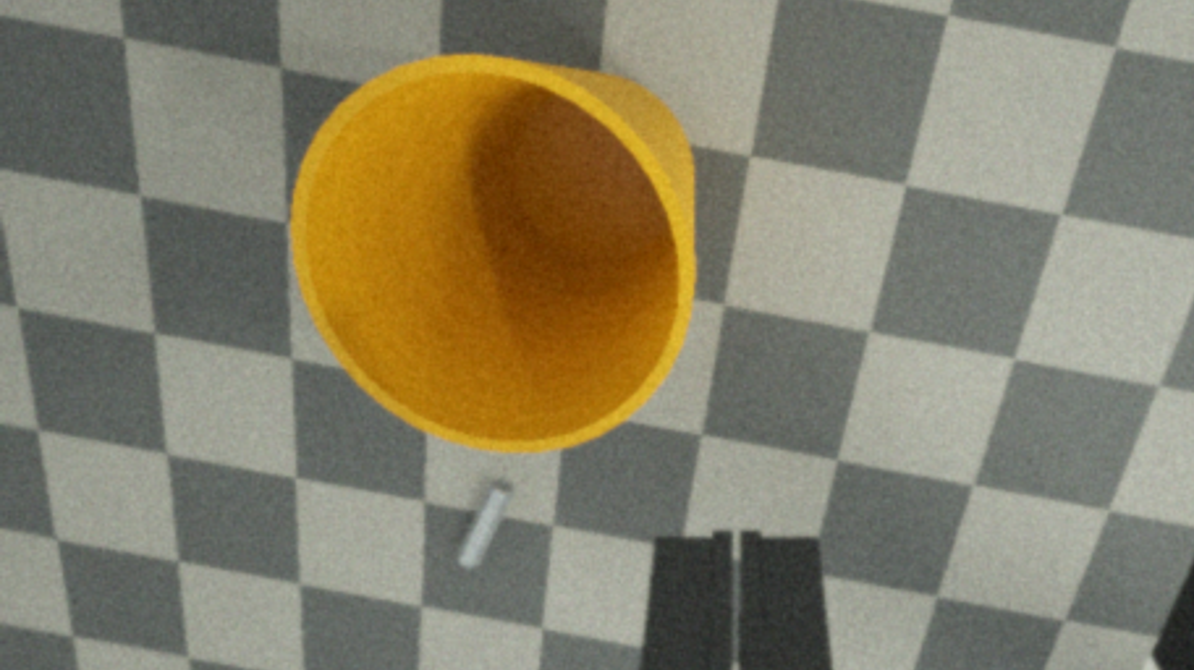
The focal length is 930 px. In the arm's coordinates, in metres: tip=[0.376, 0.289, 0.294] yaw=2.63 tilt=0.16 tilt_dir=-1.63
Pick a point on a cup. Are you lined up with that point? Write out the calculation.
Cup: pixel (498, 247)
Where the gripper would land: (781, 207)
Error right in the image: about -0.081 m
Error up in the image: about -0.007 m
Image right, in the arm's axes = (cos(yaw), sin(yaw)) = (cos(2.63), sin(2.63)) = (-0.872, 0.490)
Image up, in the arm's axes = (-sin(yaw), cos(yaw)) = (-0.490, -0.872)
Move = error right * image right + error up * image up = -0.081 * (-0.872, 0.490) + (-0.007) * (-0.490, -0.872) = (0.074, -0.034) m
Goal = tip + move = (0.376, 0.289) + (0.074, -0.034) = (0.450, 0.255) m
Distance to move = sqrt(0.074^2 + (-0.034)^2) = 0.081 m
Lined up (within 0.02 m)? 0.081 >= 0.02, so no
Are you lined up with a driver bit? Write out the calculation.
Driver bit: pixel (485, 522)
Where the gripper would land: (781, 207)
Error right in the image: about -0.105 m
Error up in the image: about -0.117 m
Image right, in the arm's axes = (cos(yaw), sin(yaw)) = (cos(2.63), sin(2.63)) = (-0.872, 0.490)
Image up, in the arm's axes = (-sin(yaw), cos(yaw)) = (-0.490, -0.872)
Move = error right * image right + error up * image up = -0.105 * (-0.872, 0.490) + (-0.117) * (-0.490, -0.872) = (0.149, 0.051) m
Goal = tip + move = (0.376, 0.289) + (0.149, 0.051) = (0.525, 0.340) m
Distance to move = sqrt(0.149^2 + 0.051^2) = 0.157 m
Lined up (within 0.02 m)? 0.157 >= 0.02, so no
